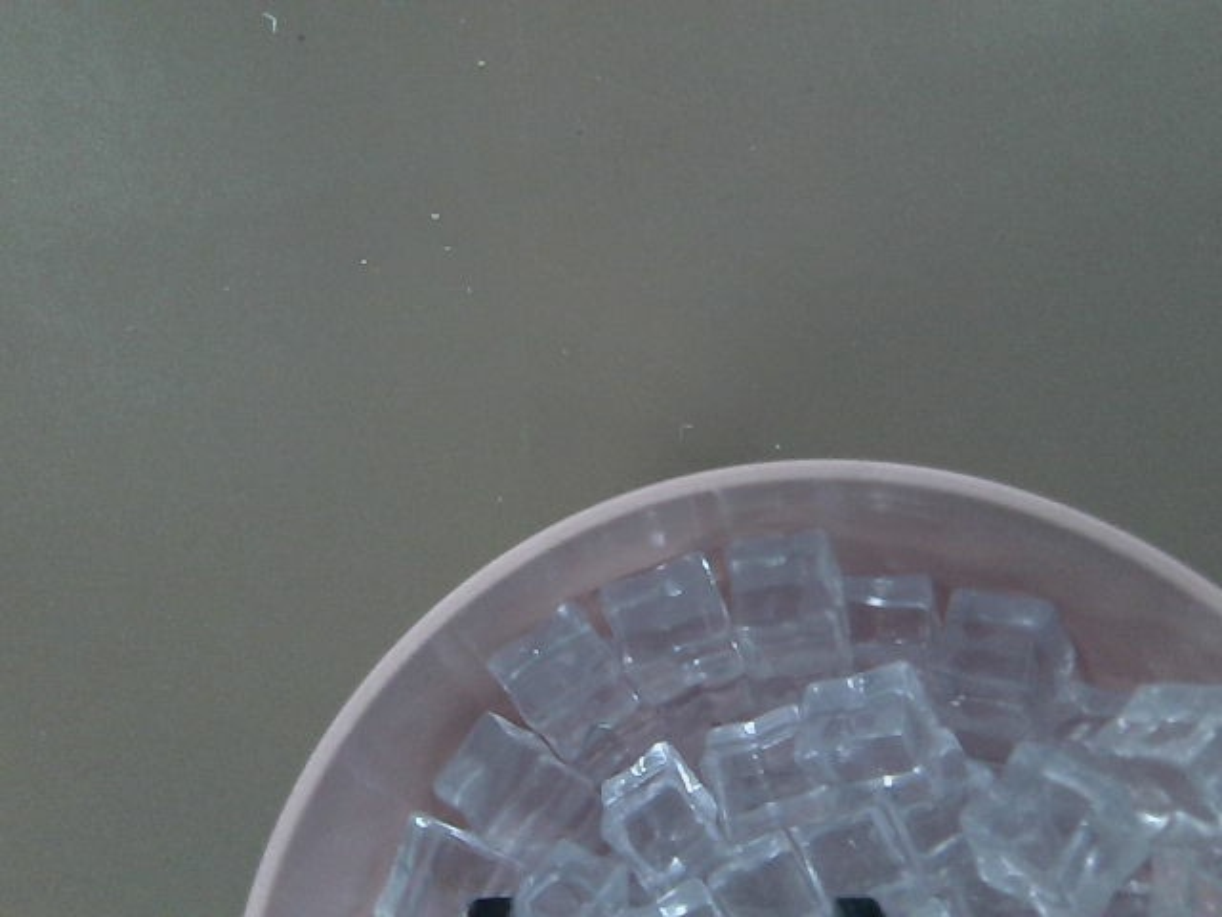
(1) From the camera's view, compared with the ice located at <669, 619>, is the pink bowl located at <1142, 619> right or left?
Solution: Right.
(2) Is the width of the ice greater than 12 mm? Answer yes or no.
Solution: Yes.
